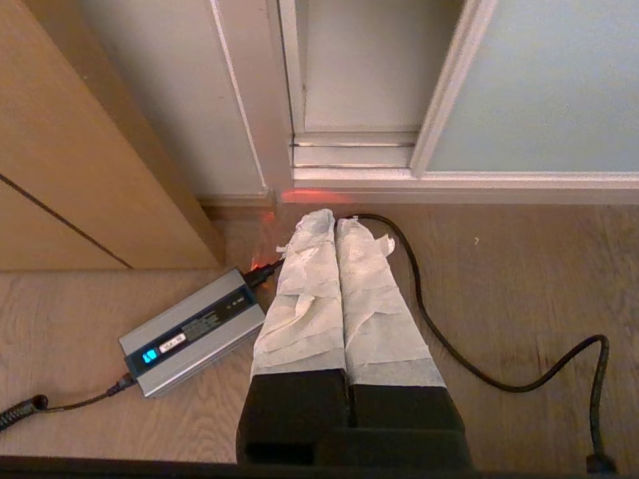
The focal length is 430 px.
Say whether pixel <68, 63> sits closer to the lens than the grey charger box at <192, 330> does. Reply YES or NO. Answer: YES.
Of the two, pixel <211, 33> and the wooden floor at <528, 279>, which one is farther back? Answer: I'd go with the wooden floor at <528, 279>.
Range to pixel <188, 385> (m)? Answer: It's 0.682 metres away.
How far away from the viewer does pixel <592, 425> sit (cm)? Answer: Looks like 66.1 centimetres.
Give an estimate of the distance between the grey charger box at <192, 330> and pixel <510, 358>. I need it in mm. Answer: Roughly 501 millimetres.
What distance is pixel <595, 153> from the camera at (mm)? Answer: 690 millimetres or so.
